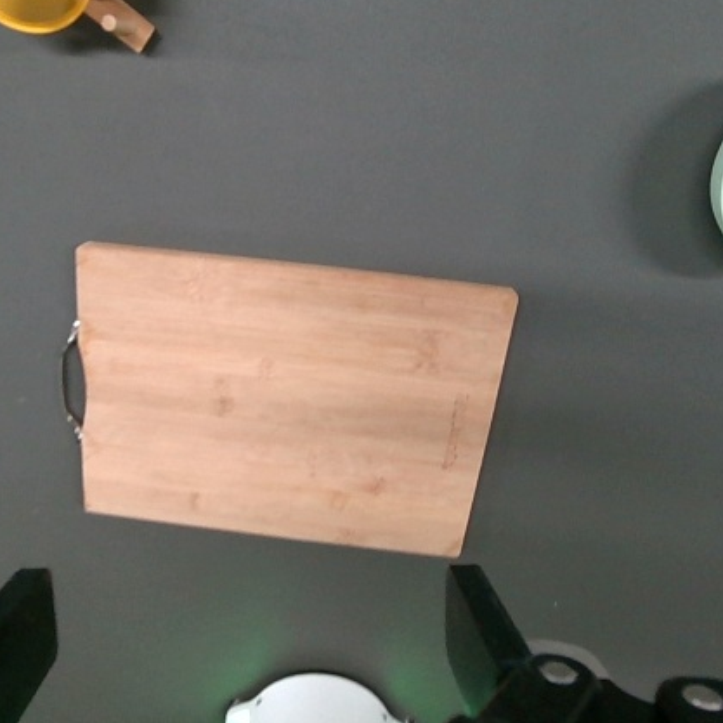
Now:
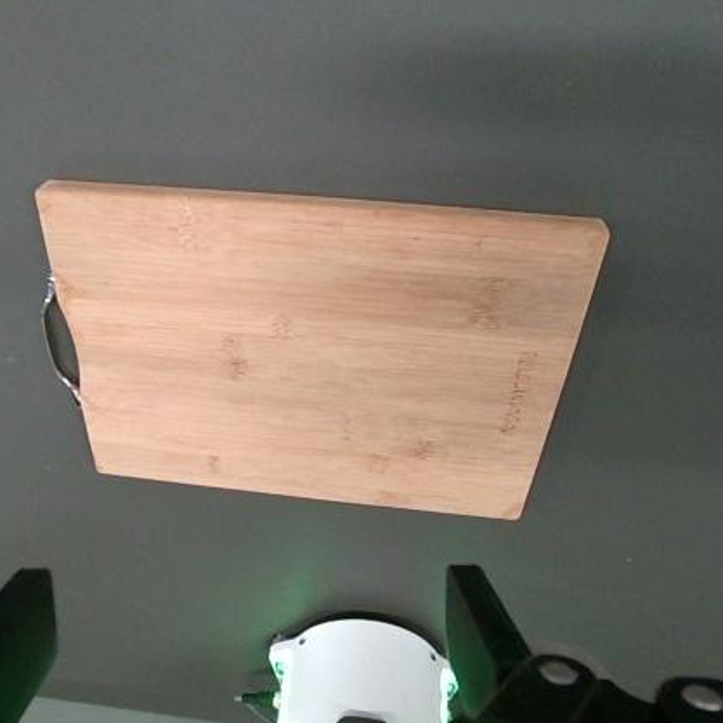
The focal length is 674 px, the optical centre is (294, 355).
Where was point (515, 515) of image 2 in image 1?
[456, 552]
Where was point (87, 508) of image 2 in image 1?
[66, 554]
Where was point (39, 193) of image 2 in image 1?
[79, 249]
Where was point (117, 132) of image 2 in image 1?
[148, 206]
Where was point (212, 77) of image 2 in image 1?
[227, 169]
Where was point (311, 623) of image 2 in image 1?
[267, 682]
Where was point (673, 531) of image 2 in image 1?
[589, 571]
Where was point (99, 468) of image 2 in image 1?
[87, 507]
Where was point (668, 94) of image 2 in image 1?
[551, 199]
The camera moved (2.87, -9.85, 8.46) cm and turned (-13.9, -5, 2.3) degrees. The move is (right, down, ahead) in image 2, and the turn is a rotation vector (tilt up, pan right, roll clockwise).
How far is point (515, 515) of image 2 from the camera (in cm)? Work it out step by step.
Match in image 1: (456, 552)
Lens distortion: small
Without the rotation = (456, 552) rotated by (13.9, 5, -2.3) degrees = (517, 378)
Parallax in y = 378 − 515 = -137 px
Pixels from centre = 378 − 355 = 23 px
Depth = (focal length × move down − pixels from centre × move ahead) / parallax = (674 × (-9.85) − 23 × 8.46) / (-137) = (-6638.9 − 194.58) / (-137) = -6833.48 / (-137) = 49.9 cm
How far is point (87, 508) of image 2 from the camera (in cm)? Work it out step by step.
Match in image 1: (66, 554)
Lens distortion: small
Without the rotation = (66, 554) rotated by (13.9, 5, -2.3) degrees = (142, 389)
Parallax in y = 389 − 508 = -119 px
Pixels from centre = 389 − 355 = 34 px
Depth = (focal length × move down − pixels from centre × move ahead) / parallax = (674 × (-9.85) − 34 × 8.46) / (-119) = (-6638.9 − 287.64) / (-119) = -6926.54 / (-119) = 58.2 cm
